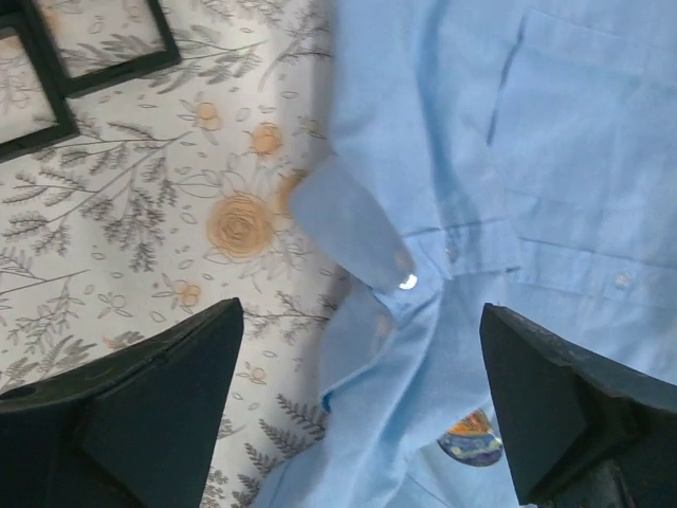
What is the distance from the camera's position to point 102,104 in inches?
10.70

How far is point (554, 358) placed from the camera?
9.3 centimetres

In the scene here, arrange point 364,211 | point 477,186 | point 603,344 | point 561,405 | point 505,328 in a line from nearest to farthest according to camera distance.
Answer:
1. point 561,405
2. point 505,328
3. point 364,211
4. point 477,186
5. point 603,344

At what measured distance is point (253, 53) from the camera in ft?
0.91

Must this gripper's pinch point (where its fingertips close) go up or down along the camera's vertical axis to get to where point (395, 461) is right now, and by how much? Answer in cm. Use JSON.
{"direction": "down", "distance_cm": 10.0}

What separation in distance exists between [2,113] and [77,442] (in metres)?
0.27

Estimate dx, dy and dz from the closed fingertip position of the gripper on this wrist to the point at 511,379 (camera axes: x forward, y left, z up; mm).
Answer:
(-31, -39, -13)

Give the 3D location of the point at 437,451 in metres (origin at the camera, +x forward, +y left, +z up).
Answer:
(0.297, -0.066, -0.131)

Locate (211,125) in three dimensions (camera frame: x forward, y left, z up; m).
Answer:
(0.278, 0.076, 0.077)

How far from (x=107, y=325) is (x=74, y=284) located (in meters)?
0.03

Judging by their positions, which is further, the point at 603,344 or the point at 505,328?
the point at 603,344

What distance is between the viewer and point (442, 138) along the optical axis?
280mm

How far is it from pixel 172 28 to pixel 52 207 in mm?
126

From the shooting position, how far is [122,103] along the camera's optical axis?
0.27 m

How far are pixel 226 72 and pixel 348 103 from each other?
89mm

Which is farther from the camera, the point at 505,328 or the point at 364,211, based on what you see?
the point at 364,211

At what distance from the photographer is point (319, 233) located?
9.83 inches

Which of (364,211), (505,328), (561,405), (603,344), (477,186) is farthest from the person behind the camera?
(603,344)

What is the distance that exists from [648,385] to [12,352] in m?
0.32

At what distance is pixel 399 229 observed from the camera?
0.809ft

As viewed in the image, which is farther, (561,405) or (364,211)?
(364,211)

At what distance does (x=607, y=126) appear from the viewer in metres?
0.30

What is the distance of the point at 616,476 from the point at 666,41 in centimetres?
34.9

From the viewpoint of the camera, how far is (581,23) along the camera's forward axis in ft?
0.96

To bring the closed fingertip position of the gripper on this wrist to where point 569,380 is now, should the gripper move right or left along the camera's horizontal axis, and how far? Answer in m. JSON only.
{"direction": "right", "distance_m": 0.037}

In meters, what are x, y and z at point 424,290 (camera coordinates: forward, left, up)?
(0.260, -0.050, -0.021)

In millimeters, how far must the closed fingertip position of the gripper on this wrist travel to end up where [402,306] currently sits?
112
